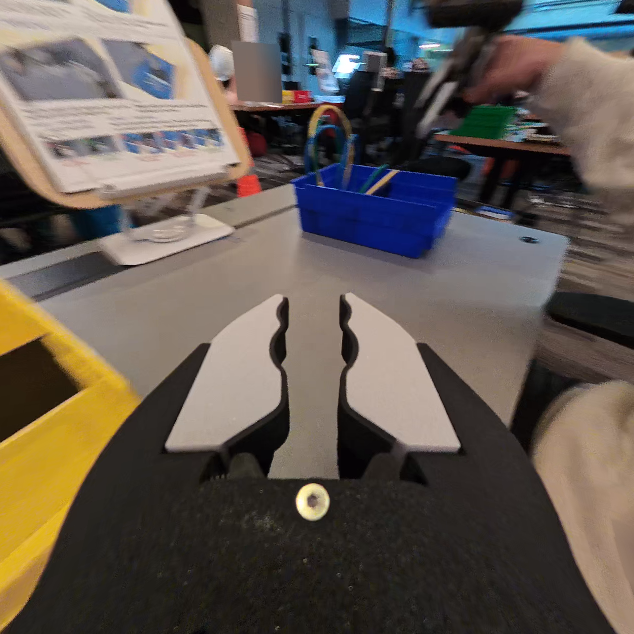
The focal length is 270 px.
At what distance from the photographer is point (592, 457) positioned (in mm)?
256

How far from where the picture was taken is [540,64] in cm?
35.3

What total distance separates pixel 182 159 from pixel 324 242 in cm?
28.5

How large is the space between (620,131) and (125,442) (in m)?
0.535

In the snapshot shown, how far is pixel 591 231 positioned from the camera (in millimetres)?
2194

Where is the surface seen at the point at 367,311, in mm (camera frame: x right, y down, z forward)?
(21, -2, 111)

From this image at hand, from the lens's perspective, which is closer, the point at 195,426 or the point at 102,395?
the point at 195,426

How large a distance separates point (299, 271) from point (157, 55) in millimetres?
414

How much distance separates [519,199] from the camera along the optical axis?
2685mm

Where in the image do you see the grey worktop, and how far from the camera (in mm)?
(480, 291), 420 mm

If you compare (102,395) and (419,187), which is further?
(419,187)

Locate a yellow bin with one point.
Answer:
[51,429]

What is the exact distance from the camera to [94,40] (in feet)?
1.248

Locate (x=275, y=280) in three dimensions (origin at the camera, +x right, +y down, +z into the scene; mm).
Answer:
(-69, -61, 443)

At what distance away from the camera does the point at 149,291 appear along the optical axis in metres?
0.417

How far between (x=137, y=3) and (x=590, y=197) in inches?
159.21

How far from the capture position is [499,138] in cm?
141.4

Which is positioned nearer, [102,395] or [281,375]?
[281,375]

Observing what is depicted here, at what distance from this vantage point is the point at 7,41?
32.8 cm
